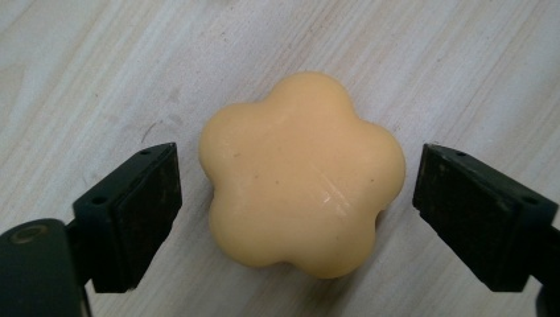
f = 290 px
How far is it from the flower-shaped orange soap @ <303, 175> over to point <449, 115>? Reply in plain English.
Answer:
Around 80 mm, point to point.
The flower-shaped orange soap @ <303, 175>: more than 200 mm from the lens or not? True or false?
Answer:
false
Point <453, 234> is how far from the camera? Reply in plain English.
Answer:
I'd estimate 80 mm.
